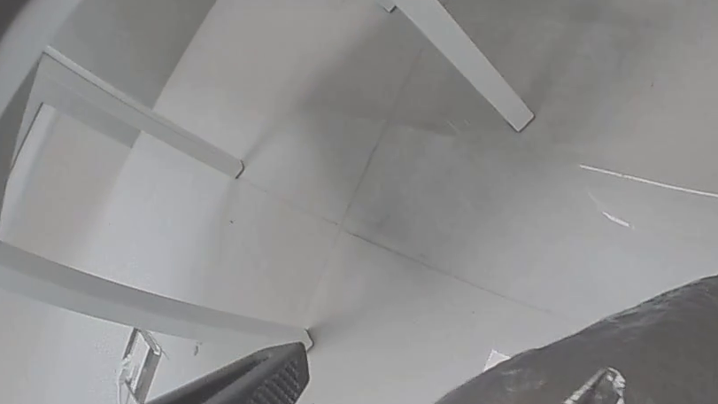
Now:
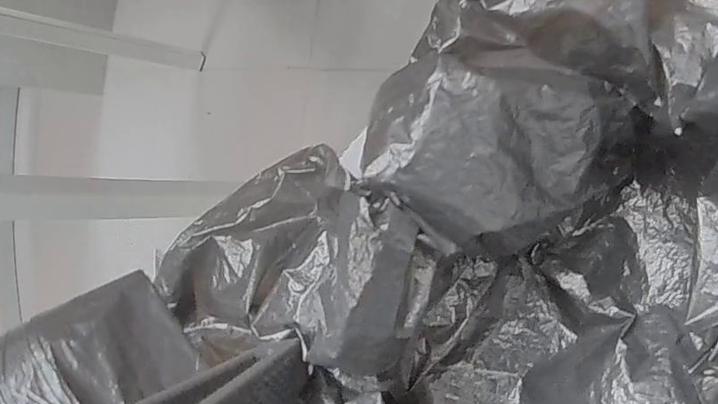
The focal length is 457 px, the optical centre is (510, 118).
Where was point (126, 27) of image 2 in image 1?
[169, 108]
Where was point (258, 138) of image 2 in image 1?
[272, 269]
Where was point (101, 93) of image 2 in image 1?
[130, 146]
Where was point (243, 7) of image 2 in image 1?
[294, 140]
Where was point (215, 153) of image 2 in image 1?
[226, 263]
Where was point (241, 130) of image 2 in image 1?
[258, 254]
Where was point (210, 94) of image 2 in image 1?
[238, 205]
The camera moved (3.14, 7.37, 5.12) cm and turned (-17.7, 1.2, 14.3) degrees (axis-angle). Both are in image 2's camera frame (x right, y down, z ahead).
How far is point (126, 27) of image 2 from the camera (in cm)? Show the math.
Match in image 1: (169, 108)
Lens distortion: too large to triangulate
Depth ~ 79.8 cm
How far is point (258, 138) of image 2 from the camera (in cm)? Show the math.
Match in image 1: (272, 269)
Lens distortion: too large to triangulate
Depth ~ 53.9 cm
